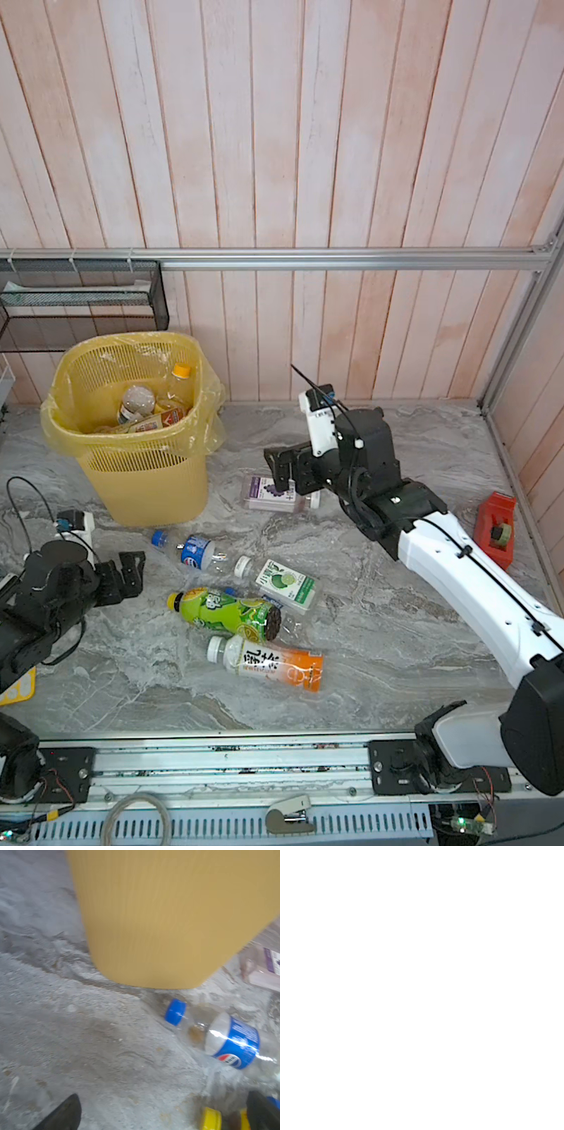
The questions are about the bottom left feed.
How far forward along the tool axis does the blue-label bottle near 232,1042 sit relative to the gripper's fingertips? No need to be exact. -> 9 cm
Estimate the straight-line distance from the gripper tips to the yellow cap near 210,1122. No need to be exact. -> 12 cm
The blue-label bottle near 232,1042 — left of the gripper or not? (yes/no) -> no
